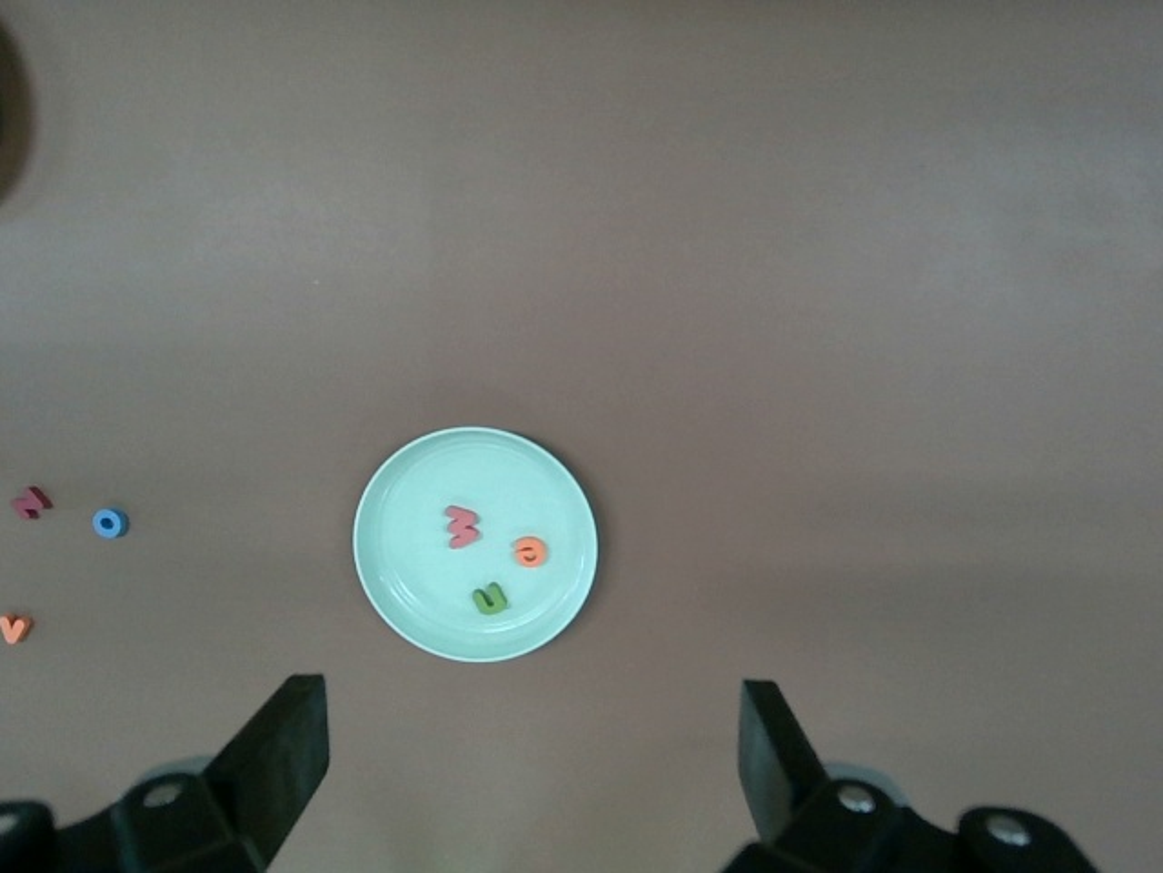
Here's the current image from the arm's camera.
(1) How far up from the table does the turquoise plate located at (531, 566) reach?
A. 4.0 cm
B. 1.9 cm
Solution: B
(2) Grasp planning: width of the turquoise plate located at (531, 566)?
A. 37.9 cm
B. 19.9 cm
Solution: B
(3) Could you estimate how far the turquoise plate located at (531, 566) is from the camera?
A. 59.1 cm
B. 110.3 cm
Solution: A
